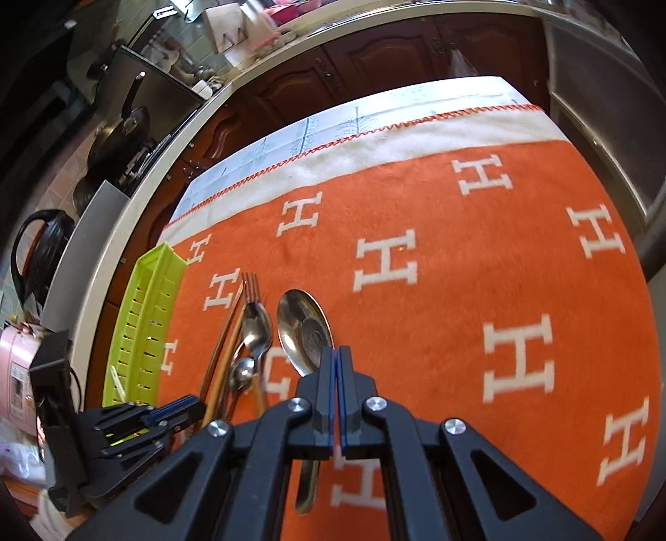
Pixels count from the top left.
Q: Depth reading at the surface at 291,256 (cm)?
A: 22 centimeters
Q: Depth reading at the surface at 243,204 (cm)?
A: 31 centimeters
Q: Depth reading at the surface at 309,279 (cm)?
A: 20 centimeters
